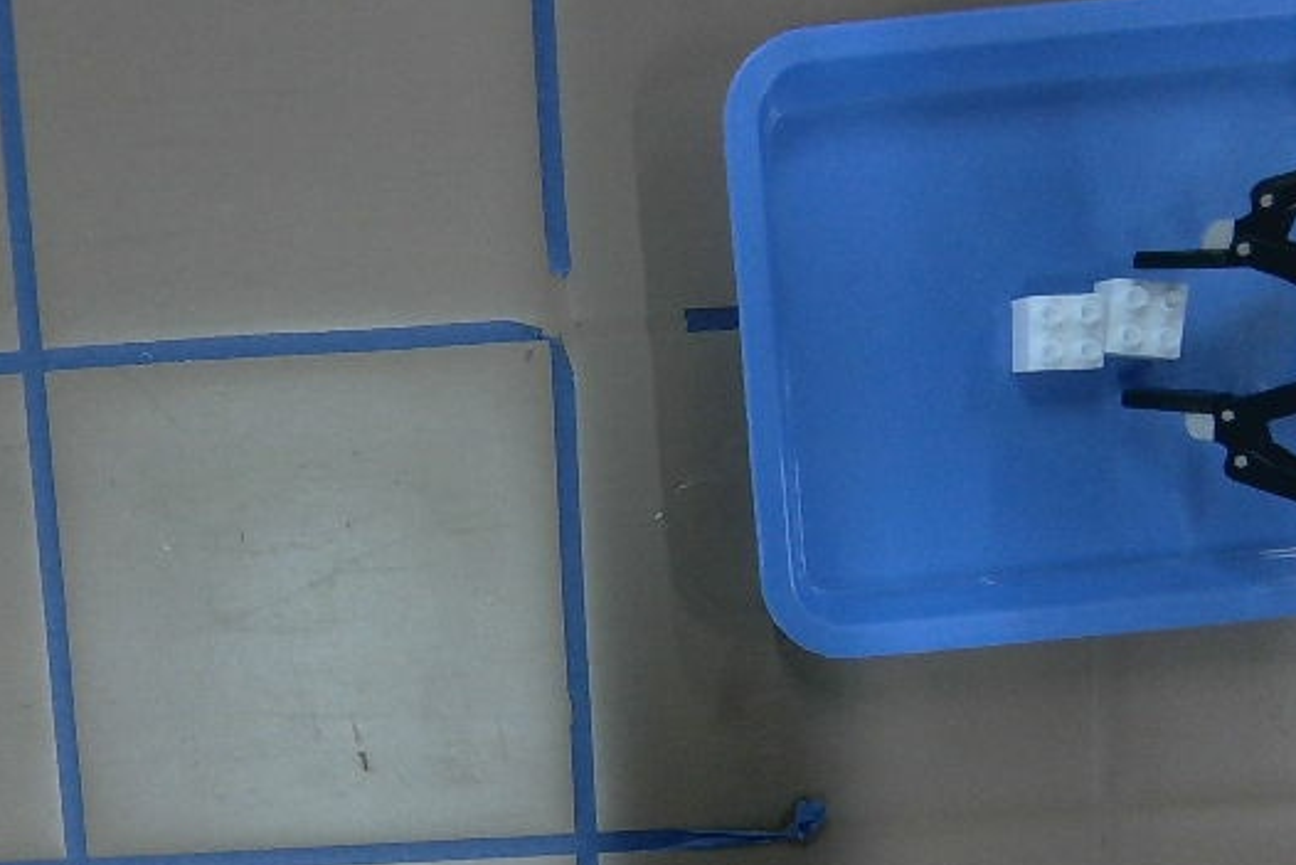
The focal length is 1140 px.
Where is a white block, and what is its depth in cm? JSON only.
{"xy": [1058, 328], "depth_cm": 49.2}
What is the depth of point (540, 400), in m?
0.521
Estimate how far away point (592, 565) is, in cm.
52.7
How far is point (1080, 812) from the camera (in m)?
0.533
